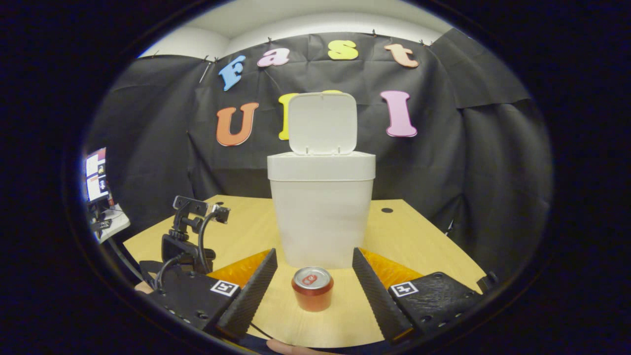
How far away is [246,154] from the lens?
2.724 ft

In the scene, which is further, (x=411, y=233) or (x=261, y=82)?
(x=261, y=82)

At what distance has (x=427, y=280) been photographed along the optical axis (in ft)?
0.19

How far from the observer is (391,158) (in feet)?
2.36

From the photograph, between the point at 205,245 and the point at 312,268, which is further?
the point at 205,245

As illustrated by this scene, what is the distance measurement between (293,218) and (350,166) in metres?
0.15

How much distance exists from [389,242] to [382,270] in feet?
1.26

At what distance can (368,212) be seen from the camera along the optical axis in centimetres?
29.0

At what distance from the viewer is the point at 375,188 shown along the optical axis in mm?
788

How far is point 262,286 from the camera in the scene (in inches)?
3.61

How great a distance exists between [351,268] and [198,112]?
1.33 meters

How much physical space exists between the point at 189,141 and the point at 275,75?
2.581 feet

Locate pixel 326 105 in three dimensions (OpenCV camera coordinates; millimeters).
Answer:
(25, -249, 393)

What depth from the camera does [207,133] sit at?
0.81 m

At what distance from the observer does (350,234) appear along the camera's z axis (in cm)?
29.5

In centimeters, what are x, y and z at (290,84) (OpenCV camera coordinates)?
(-15.4, -64.7, 73.1)

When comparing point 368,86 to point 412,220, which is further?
point 368,86
